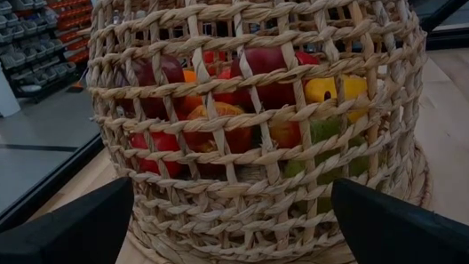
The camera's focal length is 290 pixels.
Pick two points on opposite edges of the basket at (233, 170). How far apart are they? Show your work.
Real size ≈ 24.9 cm
Opposite edges: (101, 134), (413, 134)
Size in pixels = 413 - 101 = 312 px
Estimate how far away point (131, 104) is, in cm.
21.3
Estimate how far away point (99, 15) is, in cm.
21.9
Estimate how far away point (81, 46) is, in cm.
484.0
